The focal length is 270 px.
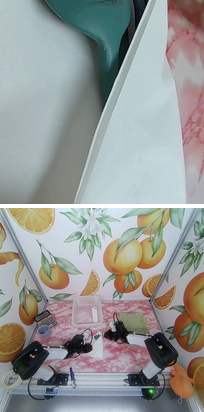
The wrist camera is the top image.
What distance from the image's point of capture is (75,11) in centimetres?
8.8

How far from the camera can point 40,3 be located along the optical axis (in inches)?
3.47

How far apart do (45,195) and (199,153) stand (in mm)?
135

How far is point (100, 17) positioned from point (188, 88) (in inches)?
3.99

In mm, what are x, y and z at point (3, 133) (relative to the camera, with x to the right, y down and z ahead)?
(-30, 10, 76)

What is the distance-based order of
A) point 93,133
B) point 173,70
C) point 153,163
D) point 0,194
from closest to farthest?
point 0,194, point 93,133, point 153,163, point 173,70

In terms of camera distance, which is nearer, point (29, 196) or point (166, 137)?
point (29, 196)

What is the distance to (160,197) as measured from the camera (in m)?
0.134

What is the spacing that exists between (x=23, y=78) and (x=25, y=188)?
3.5 centimetres

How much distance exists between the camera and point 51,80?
0.090 m

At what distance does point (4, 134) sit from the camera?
7.7 centimetres

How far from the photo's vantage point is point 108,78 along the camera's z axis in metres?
0.101

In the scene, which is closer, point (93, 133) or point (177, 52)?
point (93, 133)

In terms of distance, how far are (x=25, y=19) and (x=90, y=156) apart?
5.4 cm

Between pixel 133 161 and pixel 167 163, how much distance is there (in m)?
0.032

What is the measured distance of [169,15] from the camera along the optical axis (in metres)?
0.161

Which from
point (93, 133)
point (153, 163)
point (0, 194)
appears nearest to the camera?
point (0, 194)

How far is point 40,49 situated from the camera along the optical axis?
8.8cm

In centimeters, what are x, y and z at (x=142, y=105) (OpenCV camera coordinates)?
(1.8, 0.1, 12.0)

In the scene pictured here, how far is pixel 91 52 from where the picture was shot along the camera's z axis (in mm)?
105

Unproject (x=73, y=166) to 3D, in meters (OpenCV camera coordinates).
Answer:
(-0.010, 0.023, 0.095)

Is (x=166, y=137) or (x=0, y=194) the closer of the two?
(x=0, y=194)
